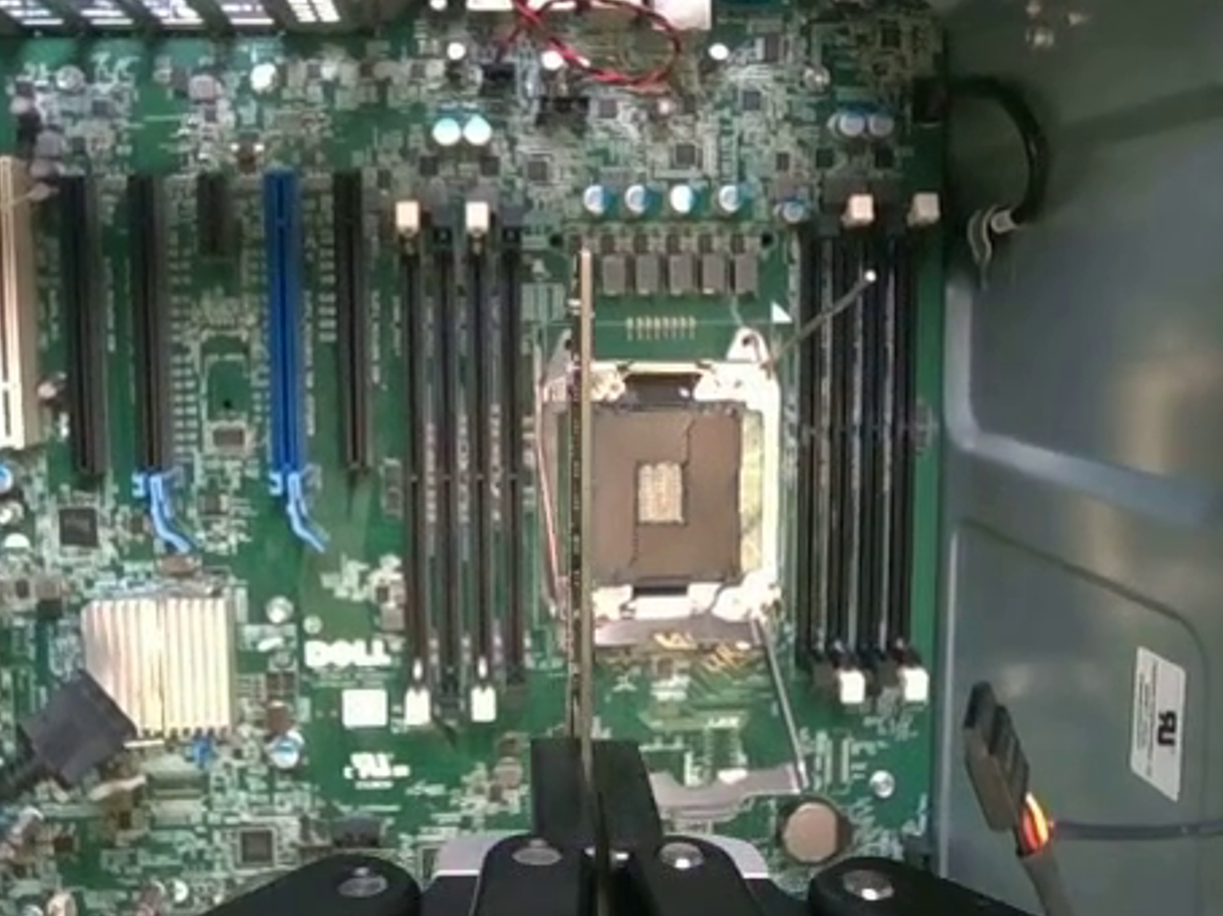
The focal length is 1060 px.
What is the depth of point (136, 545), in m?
0.336
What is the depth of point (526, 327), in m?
0.336
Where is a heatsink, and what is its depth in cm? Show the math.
Location: (160, 656)
Edge pixels: (87, 668), (230, 668)
Apparent size = 230 − 87 = 143 px
Real size ≈ 4.4 cm
Distance from the camera = focal length × real size ÷ apparent size = 1060 × 4.4 ÷ 143 = 32.6 cm
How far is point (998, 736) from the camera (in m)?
0.211
